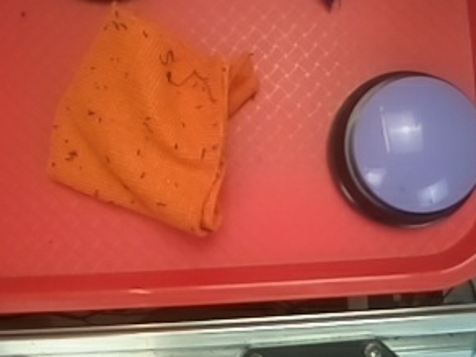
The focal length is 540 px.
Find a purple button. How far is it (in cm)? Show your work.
Pixel: (416, 132)
Edge pixels: (394, 209), (437, 79)
Apparent size = √((437 - 394)² + (209 - 79)²) = 137 px
True size ≈ 7.3 cm
Distance from the camera = focal length · true size / apparent size = 540 · 7.3 / 137 = 28.8 cm
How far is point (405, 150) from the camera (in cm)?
27.9
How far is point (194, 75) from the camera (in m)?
0.284
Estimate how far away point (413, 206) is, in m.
0.280
